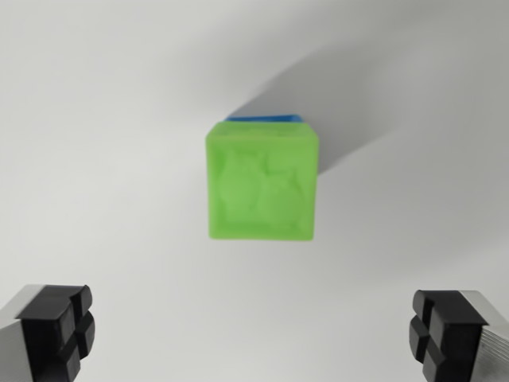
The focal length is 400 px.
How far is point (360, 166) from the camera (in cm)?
30.2
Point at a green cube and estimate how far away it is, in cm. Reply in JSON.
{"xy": [262, 163], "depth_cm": 19.6}
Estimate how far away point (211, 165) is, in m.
0.20
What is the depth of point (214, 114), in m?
0.29
